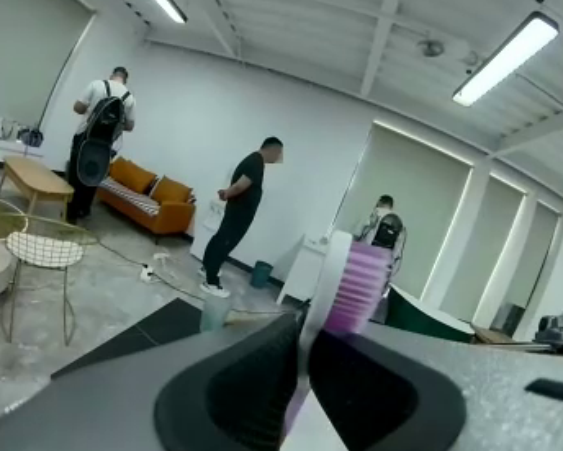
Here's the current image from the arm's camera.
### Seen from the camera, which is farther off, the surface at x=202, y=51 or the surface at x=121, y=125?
I'd go with the surface at x=202, y=51.

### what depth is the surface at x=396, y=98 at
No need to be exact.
Estimated at 248 centimeters.

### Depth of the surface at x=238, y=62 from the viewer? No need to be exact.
Roughly 302 centimeters from the viewpoint.

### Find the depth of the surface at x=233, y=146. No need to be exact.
Around 309 centimeters.

